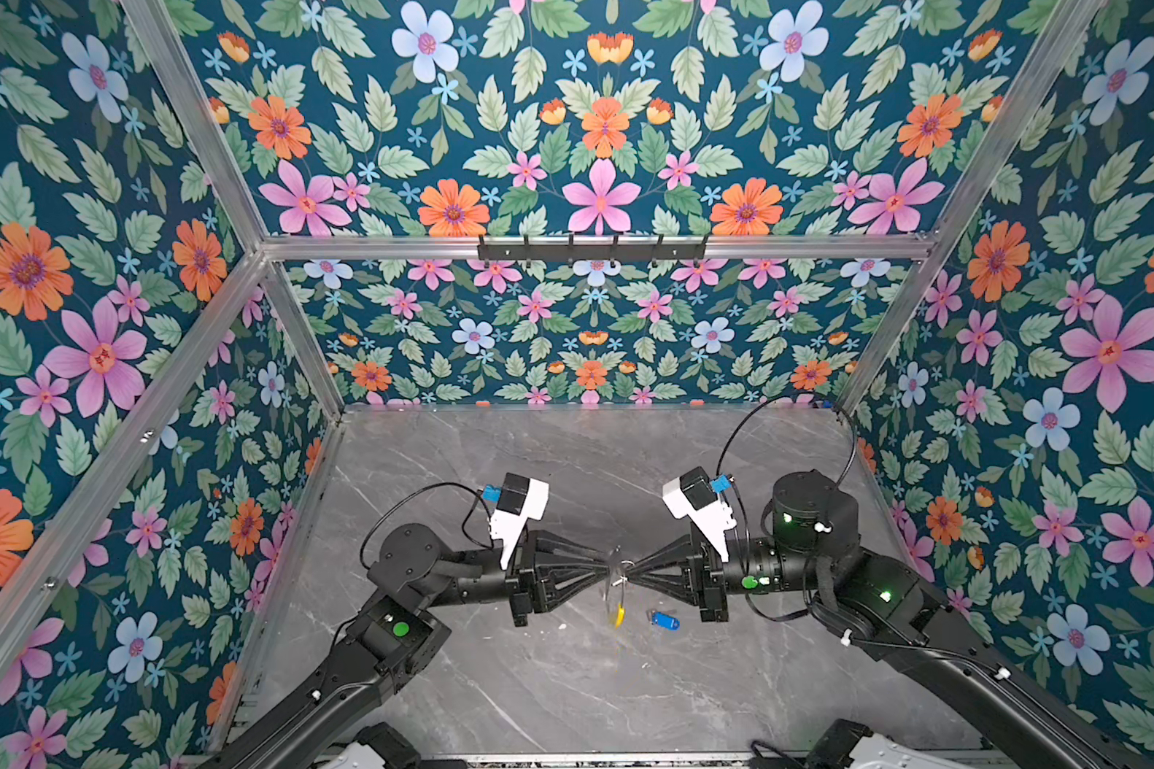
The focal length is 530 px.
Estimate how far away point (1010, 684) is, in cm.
42.9
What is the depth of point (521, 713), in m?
0.830
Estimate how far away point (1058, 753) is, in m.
0.407
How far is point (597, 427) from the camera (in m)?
1.209
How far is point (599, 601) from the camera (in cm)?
94.1
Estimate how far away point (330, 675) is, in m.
0.494
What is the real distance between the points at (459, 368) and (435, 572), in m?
0.768
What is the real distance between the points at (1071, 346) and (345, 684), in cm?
97.8
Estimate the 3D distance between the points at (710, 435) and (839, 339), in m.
0.330
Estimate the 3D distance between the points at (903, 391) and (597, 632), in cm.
77.5
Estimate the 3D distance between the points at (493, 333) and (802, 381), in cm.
70.7
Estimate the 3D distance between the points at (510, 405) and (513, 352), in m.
0.154
